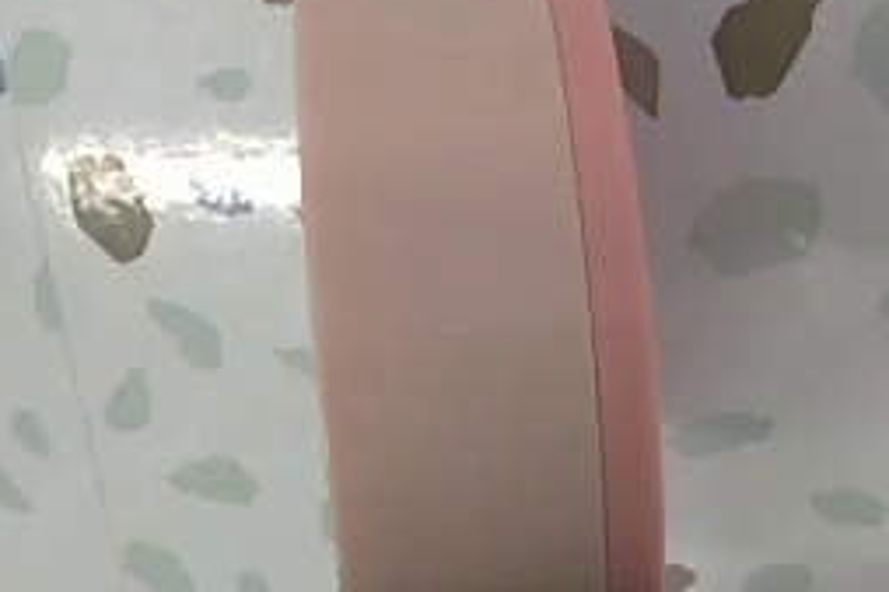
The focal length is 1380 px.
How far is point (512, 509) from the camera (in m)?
0.113
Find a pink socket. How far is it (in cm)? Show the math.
Location: (470, 173)
Edges: (318, 375), (653, 341)
Span in pixels = √((653 − 318)² + (375 − 341)²) = 337 px
Real span ≈ 2.7 cm
Distance from the camera = focal length × real span ÷ span in pixels = 1380 × 2.7 ÷ 337 = 11.1 cm
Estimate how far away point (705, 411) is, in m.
0.219
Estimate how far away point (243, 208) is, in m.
0.222
